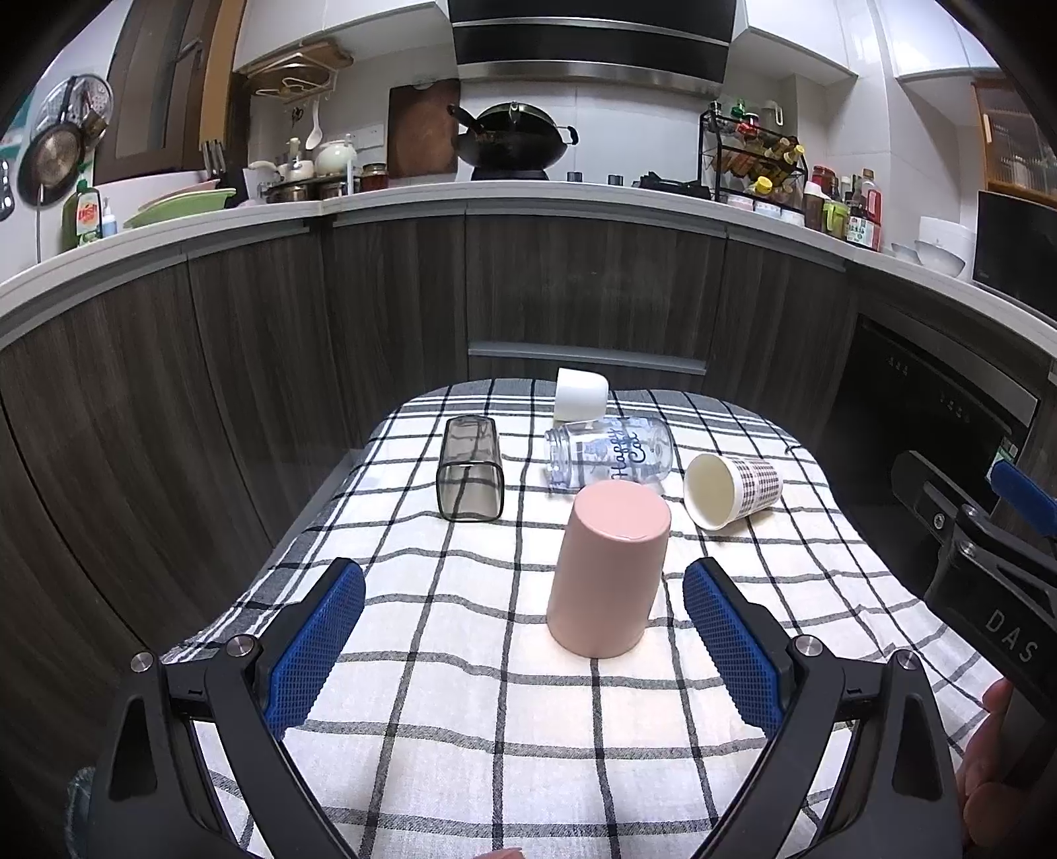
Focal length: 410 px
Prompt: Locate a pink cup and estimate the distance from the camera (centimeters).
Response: (608, 569), 21.3 cm

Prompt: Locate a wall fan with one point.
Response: no wall fan in this image

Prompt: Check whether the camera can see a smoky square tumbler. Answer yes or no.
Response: yes

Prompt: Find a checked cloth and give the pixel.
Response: (463, 694)

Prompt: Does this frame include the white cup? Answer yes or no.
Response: yes

